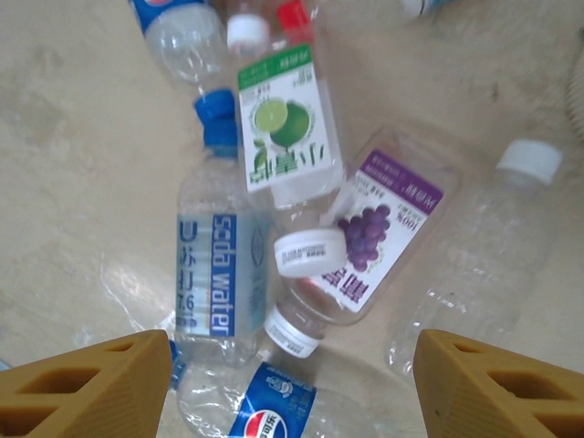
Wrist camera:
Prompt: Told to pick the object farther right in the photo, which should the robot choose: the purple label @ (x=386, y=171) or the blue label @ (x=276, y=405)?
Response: The purple label

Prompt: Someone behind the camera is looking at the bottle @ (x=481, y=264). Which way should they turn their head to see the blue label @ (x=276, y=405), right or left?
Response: Left

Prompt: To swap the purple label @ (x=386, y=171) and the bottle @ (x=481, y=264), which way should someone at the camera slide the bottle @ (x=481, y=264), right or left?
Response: Left

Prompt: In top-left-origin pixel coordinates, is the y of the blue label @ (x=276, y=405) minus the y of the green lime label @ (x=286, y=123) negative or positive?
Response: Positive

